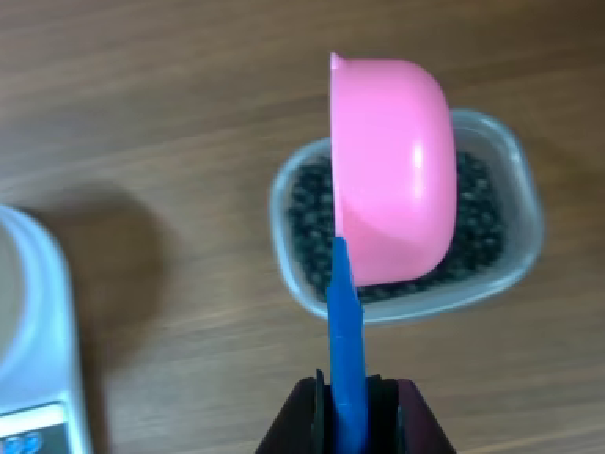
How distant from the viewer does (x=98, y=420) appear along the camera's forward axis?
15.36 inches

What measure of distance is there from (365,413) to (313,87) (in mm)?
359

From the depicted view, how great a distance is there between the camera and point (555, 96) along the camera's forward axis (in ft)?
1.225

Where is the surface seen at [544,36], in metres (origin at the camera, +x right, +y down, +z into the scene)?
(0.193, -0.152, 0.383)

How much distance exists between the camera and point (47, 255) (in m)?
0.398

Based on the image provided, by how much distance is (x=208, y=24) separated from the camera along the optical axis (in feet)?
1.430

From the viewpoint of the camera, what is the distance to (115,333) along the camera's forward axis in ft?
1.312

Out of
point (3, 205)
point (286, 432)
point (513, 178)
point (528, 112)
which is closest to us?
point (286, 432)

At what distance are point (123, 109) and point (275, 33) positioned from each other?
0.140 m

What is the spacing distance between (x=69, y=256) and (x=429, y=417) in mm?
396

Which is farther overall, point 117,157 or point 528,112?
point 117,157

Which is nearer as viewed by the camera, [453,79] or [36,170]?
[453,79]

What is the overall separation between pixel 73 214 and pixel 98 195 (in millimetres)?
24

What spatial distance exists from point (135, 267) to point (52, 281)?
5.7 centimetres

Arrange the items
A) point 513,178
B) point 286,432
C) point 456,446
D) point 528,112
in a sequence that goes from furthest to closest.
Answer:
point 528,112
point 456,446
point 513,178
point 286,432

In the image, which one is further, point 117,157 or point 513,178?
point 117,157

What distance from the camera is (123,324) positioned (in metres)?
0.400

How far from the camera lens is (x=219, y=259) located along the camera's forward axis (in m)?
0.396

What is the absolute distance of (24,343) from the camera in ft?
1.216

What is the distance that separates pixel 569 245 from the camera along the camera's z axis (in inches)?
13.86

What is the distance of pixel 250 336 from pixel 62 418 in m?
0.138

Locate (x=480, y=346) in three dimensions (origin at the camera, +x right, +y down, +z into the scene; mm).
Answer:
(127, 85, 351)

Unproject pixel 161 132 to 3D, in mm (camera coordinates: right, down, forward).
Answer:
(-112, -76, 424)
